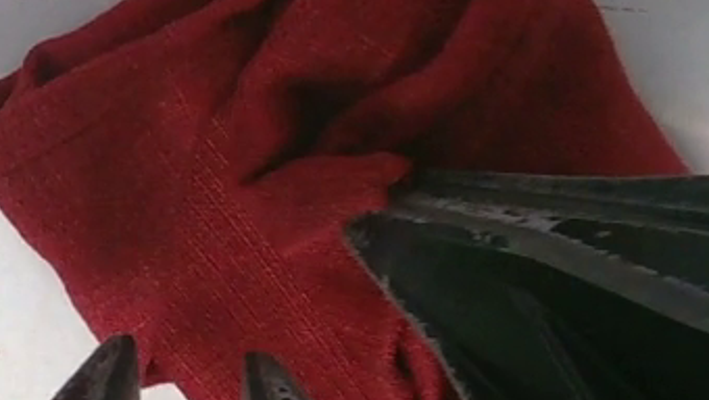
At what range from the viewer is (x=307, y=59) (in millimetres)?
137

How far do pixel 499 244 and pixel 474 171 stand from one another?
2.0cm

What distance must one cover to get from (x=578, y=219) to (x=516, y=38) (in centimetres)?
3.2

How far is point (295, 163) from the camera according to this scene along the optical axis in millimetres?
146

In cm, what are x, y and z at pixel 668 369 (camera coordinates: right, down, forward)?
(3.5, 2.0, 10.8)

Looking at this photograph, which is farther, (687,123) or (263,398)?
(687,123)

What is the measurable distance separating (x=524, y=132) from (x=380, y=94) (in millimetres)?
25

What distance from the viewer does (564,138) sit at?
15.1 cm

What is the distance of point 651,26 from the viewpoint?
0.165m

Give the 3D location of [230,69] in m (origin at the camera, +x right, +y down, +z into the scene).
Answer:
(-0.020, -0.020, 0.142)

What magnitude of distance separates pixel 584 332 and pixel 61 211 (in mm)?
83

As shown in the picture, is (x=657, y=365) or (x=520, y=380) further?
(x=520, y=380)

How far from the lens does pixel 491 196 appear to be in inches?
5.35

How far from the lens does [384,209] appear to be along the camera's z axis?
0.143m

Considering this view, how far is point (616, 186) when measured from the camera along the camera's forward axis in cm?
12.9

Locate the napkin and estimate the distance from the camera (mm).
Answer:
(284, 136), 144 mm

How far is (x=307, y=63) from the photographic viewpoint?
138mm

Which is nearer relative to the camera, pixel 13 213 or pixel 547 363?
pixel 547 363
